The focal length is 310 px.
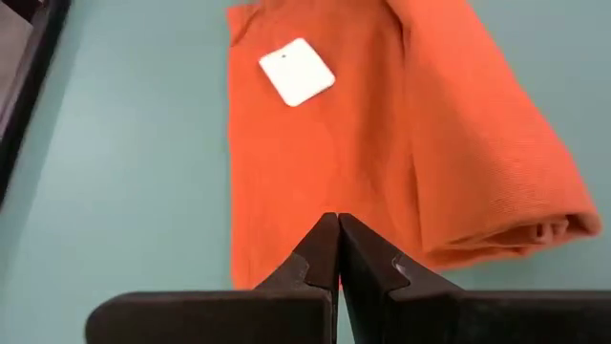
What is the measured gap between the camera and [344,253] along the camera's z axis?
0.089 m

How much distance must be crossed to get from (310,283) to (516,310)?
0.035 meters

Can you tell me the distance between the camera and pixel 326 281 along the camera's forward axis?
61 mm

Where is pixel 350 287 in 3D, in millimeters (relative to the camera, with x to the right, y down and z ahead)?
(12, 31, 84)

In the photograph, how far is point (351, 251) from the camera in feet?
0.266

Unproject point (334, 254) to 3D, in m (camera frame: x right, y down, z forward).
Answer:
(0.006, 0.019, 0.075)

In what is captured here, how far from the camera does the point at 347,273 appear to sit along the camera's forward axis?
8.7 cm

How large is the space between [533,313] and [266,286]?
42mm

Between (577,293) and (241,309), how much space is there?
1.55 inches

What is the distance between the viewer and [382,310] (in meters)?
0.060

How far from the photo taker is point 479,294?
36 millimetres

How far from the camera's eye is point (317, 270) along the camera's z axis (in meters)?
0.065

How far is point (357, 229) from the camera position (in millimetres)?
90

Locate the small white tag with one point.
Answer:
(297, 71)
